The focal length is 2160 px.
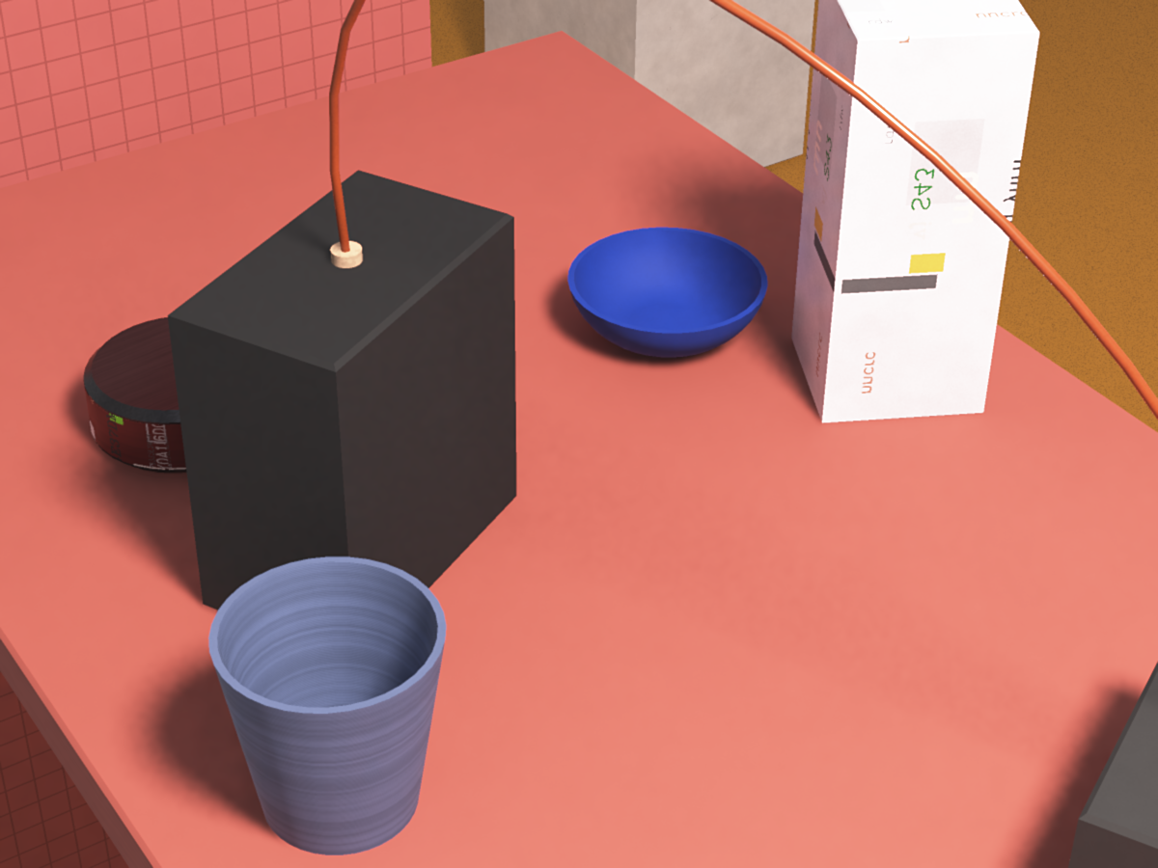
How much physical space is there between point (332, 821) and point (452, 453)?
179mm

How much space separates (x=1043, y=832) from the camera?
0.801 m

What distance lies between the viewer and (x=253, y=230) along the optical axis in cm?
114.7

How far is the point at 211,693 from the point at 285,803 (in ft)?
0.323

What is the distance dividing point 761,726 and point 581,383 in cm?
24.6

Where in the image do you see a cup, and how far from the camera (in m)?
(332,661), 0.814 m

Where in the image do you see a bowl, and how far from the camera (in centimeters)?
(667,289), 109.3 centimeters

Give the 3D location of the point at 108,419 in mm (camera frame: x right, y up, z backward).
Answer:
(-210, 7, -963)

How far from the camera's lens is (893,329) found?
0.983 metres

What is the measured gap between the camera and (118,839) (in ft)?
2.693

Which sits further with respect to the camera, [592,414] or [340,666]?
[592,414]

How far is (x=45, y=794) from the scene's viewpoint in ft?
5.535

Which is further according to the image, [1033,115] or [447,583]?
[1033,115]

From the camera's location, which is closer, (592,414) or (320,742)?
(320,742)

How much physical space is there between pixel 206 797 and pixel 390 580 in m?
0.111

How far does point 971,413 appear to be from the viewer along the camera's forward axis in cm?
101.7

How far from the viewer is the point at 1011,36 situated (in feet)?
2.958

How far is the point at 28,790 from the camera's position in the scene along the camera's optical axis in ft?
5.494

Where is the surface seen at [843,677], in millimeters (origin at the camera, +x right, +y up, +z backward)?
(107, -98, -869)
